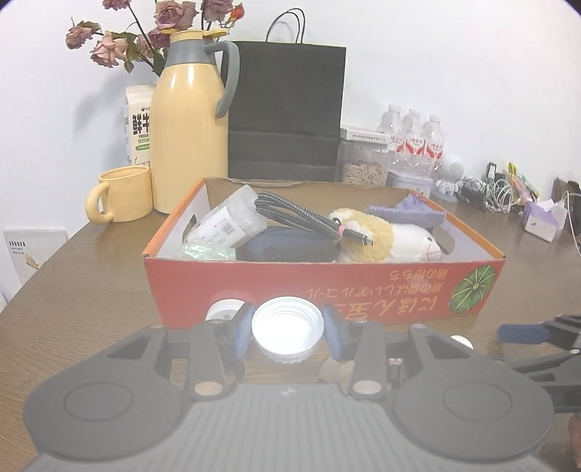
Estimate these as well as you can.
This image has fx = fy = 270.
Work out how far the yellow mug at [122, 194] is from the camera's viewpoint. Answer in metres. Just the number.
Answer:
0.366
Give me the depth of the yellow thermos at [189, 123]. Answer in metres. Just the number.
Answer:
0.361
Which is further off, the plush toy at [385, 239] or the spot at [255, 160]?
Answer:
spot at [255, 160]
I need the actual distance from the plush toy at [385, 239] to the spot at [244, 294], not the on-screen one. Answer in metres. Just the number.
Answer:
0.149
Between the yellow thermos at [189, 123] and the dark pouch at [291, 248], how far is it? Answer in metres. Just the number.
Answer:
0.271
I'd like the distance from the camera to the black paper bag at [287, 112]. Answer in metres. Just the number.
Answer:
0.501
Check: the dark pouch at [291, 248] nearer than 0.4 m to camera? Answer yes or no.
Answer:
yes
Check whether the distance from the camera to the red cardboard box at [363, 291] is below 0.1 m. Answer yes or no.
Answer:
no
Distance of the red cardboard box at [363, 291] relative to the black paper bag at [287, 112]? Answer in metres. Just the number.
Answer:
0.429
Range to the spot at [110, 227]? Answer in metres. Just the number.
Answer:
0.368
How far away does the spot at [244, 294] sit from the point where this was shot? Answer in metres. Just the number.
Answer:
0.189
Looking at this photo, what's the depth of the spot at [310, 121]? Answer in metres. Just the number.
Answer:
0.509
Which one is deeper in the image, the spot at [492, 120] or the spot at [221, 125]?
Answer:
spot at [492, 120]
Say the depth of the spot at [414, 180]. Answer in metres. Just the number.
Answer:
0.559
